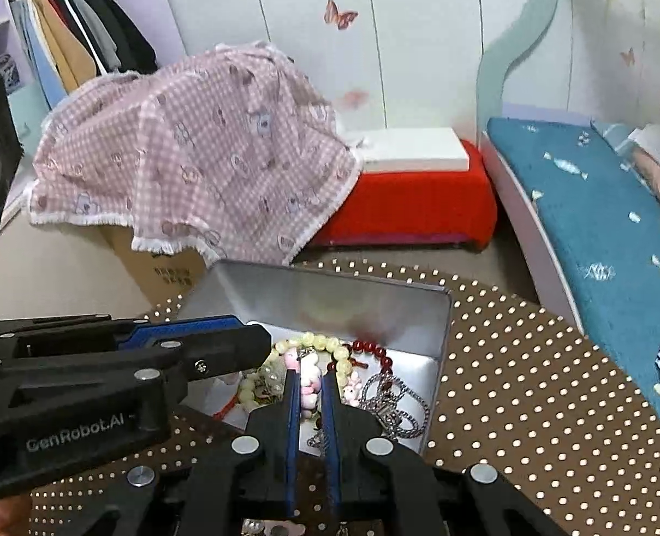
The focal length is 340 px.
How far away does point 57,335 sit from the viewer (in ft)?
0.330

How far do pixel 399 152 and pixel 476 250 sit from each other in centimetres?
49.3

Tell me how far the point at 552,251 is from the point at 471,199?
0.458 meters

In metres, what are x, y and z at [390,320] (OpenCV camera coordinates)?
(0.034, 0.030, 0.188)

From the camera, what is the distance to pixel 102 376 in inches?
2.59

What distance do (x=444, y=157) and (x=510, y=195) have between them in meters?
0.249

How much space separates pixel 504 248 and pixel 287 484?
54.44 inches

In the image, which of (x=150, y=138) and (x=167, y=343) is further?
(x=150, y=138)

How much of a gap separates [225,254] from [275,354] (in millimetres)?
588

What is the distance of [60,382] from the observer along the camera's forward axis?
0.184 feet

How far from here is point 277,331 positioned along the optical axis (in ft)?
0.778

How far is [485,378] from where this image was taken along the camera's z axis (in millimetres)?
188

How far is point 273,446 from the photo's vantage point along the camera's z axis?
3.07 inches

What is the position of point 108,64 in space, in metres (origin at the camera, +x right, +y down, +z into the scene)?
(-0.741, -0.732, 0.820)

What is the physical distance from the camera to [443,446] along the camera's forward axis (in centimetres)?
16.3

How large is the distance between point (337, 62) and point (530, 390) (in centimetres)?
128.5

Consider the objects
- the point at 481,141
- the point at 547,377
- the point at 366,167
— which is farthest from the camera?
the point at 481,141

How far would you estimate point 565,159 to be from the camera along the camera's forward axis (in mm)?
886

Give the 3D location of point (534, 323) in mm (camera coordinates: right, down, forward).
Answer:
(147, 36, 208)

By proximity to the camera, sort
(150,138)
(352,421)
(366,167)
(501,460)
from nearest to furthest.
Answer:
(352,421) → (501,460) → (150,138) → (366,167)

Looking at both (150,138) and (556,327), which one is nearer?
(556,327)

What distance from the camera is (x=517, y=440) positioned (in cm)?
15.4

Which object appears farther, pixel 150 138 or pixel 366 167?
pixel 366 167
